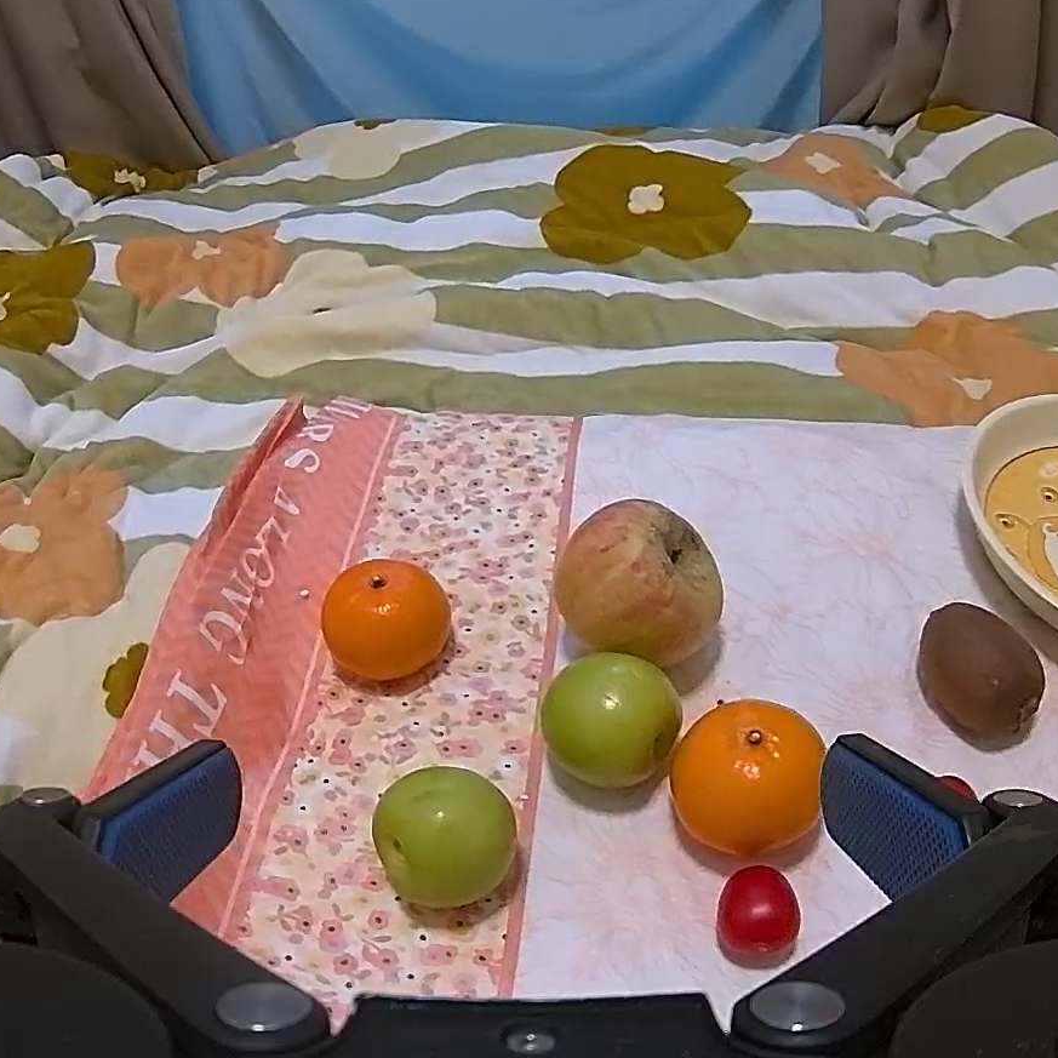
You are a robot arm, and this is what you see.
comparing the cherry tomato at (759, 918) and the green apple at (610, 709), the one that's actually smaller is the cherry tomato.
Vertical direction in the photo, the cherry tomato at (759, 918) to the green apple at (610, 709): up.
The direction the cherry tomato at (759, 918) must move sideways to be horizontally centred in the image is left.
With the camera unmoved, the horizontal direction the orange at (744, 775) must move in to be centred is left.
